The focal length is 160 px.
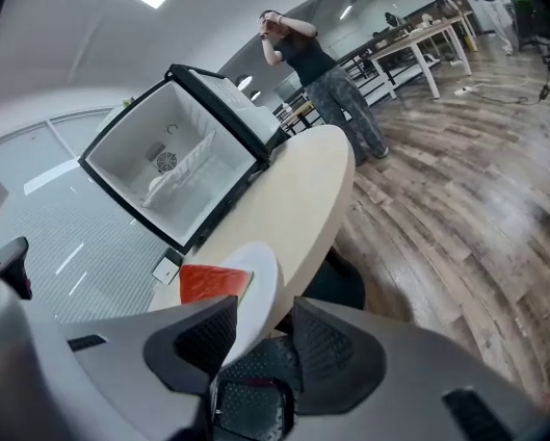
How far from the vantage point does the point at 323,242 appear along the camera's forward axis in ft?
0.524

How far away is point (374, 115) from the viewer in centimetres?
193.4

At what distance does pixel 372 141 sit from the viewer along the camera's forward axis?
1223 millimetres

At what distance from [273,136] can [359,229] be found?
0.831 meters

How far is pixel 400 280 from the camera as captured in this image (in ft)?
2.086

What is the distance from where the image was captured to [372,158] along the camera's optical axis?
54.60 inches

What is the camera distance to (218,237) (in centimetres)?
40.3

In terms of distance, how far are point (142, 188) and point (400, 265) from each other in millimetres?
1252

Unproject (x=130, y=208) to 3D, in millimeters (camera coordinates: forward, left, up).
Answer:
(353, 418, 37)

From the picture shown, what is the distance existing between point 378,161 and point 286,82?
2.788 metres

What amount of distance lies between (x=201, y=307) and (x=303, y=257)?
0.105 metres

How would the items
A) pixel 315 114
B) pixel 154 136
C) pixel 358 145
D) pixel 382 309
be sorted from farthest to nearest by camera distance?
pixel 315 114 → pixel 358 145 → pixel 382 309 → pixel 154 136

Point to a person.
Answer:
[321,67]

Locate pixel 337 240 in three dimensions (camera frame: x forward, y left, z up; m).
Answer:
(1.098, -0.452, -0.145)

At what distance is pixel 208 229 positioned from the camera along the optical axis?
52.8 centimetres

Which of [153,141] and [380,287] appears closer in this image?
[153,141]

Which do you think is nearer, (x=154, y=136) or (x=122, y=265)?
(x=154, y=136)

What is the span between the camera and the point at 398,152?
117.4 cm
